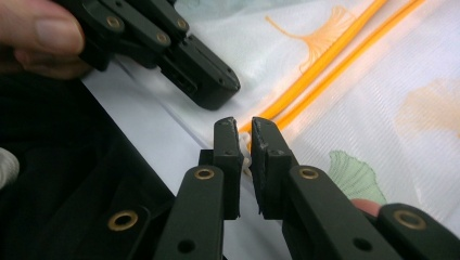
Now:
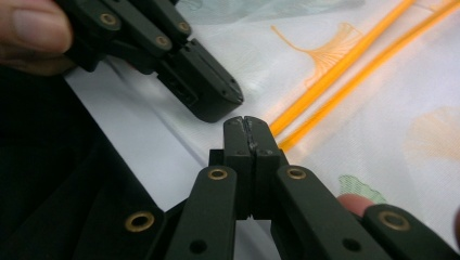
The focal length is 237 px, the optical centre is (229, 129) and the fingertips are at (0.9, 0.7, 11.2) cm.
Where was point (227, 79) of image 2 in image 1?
[223, 69]
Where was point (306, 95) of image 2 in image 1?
[301, 80]
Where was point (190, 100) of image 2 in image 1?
[191, 89]
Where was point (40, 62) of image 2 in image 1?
[60, 66]
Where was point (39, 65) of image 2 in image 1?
[60, 69]
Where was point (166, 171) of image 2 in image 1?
[175, 158]
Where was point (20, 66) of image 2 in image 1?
[43, 72]
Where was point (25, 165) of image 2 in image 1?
[54, 163]
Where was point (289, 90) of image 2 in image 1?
[284, 76]
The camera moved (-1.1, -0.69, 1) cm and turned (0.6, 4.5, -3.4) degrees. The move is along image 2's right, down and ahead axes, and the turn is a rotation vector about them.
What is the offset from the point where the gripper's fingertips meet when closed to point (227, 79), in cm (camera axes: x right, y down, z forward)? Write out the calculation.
In image 1: (223, 69)
Lens distortion: small
Corrected for the turn = (223, 69) rotated by (-0.6, -4.5, 3.4) degrees = (208, 71)
Disparity in x = 208 - 227 = -19 px
Pixels from centre = 208 - 229 = -21 px
Depth = (focal length · move right - pixels from centre · move ahead) / disparity = (237 · (-1.1) - (-21) · 1) / (-19) = (-260.7 - (-21)) / (-19) = -239.7 / (-19) = 12.6 cm
Right of the camera = (x - centre x) · depth / focal length = (227 - 229) · 12.6 / 237 = -0.1 cm
Down from the camera = (y - centre y) · depth / focal length = (79 - 129) · 12.6 / 237 = -2.7 cm
From the fingertips = (right, down, depth) - fingertips = (-0.1, -2.7, 12.6) - (0.9, 0.7, 11.2) = (-1.0, -3.4, 1.4) cm
Between the fingers? no
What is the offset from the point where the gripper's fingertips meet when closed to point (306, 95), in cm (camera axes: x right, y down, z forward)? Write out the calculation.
In image 1: (301, 80)
Lens distortion: small
Corrected for the turn = (301, 80) rotated by (-0.6, -4.5, 3.4) degrees = (284, 87)
Disparity in x = 284 - 306 = -22 px
Pixels from centre = 284 - 229 = 55 px
Depth = (focal length · move right - pixels from centre · move ahead) / disparity = (237 · (-1.1) - 55 · 1) / (-22) = (-260.7 - 55) / (-22) = -315.7 / (-22) = 14.3 cm
Right of the camera = (x - centre x) · depth / focal length = (306 - 229) · 14.3 / 237 = 4.6 cm
Down from the camera = (y - centre y) · depth / focal length = (95 - 129) · 14.3 / 237 = -2.1 cm
From the fingertips = (right, down, depth) - fingertips = (4.6, -2.1, 14.3) - (0.9, 0.7, 11.2) = (3.7, -2.8, 3.1) cm
Between the fingers? no
